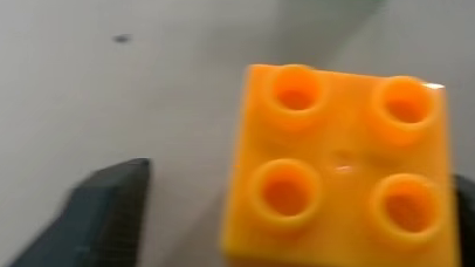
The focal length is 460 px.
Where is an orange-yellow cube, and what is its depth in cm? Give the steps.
Pixel: (339, 216)
Opposite edges: (232, 179), (454, 202)
Span in the image = sqrt((454 - 232)**2 + (202 - 179)**2) = 223 px
Real span ~ 3.6 cm
Distance from the camera = focal length * real span / span in the image = 460 * 3.6 / 223 = 7.4 cm
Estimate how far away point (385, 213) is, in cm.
7.3
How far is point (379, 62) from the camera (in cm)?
12.0
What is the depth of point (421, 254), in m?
0.070
